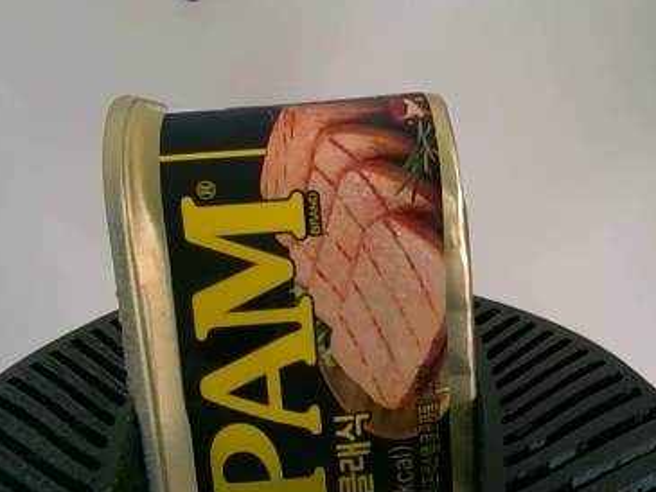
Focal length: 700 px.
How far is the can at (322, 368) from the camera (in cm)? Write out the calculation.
Physical size ~ 4.6 cm
Endpoints: (132, 394), (471, 349)
Size in pixels = sqrt((471 - 132)**2 + (394 - 349)**2) = 342 px
Distance from the camera = focal length * physical size / size in pixels = 700 * 4.6 / 342 = 9.4 cm
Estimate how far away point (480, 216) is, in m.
0.319
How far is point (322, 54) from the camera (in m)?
0.313
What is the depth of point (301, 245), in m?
0.095
